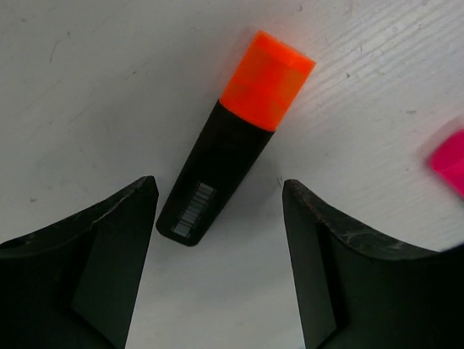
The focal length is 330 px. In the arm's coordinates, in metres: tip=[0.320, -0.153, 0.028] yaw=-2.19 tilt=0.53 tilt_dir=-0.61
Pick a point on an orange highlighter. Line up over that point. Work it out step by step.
Orange highlighter: pixel (238, 141)
Spot straight below the gripper: (218, 186)
Error right in the image ≈ 0.009 m
Error up in the image ≈ 0.024 m
Image right, in the arm's axes = (cos(yaw), sin(yaw)) = (cos(-2.19), sin(-2.19)) = (-0.580, -0.814)
Image up, in the arm's axes = (-sin(yaw), cos(yaw)) = (0.814, -0.580)
Move = error right × image right + error up × image up = 0.009 × (-0.580, -0.814) + 0.024 × (0.814, -0.580) = (0.014, -0.021) m
Goal = tip + move = (0.320, -0.153) + (0.014, -0.021) = (0.334, -0.174) m
Distance to move = √(0.014² + (-0.021)²) = 0.025 m
Lined up before the move (within 0.02 m)? 0.025 ≥ 0.02, so no
